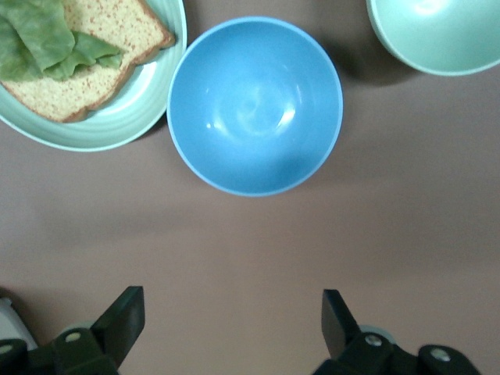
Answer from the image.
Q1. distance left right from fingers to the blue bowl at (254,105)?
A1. 1.2 cm right

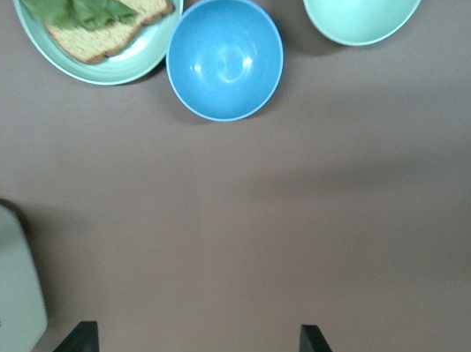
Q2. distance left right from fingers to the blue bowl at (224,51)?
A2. 1.5 cm right

